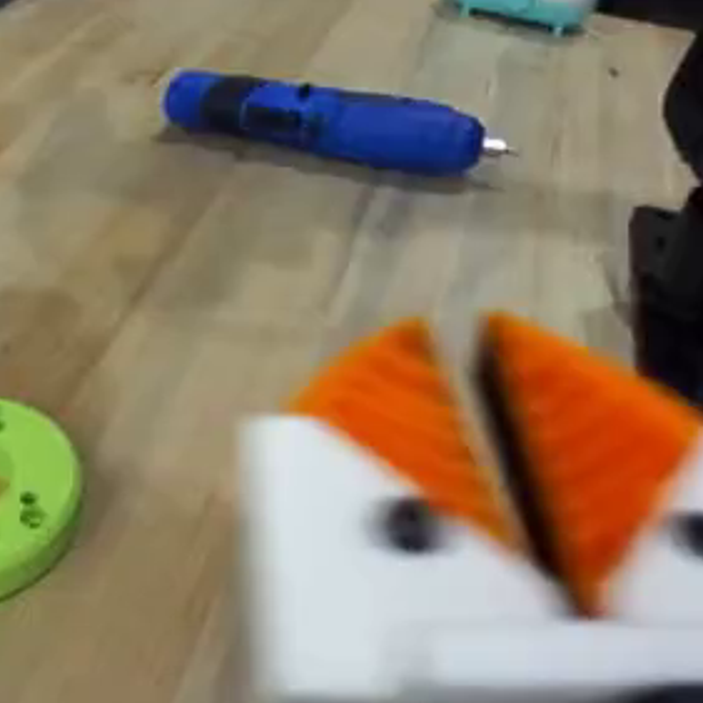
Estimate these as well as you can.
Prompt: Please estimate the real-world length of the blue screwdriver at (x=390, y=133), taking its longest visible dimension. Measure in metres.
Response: approximately 0.230 metres

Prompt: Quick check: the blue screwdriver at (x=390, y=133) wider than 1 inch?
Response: yes

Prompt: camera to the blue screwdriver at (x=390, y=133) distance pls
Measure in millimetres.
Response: approximately 558 millimetres

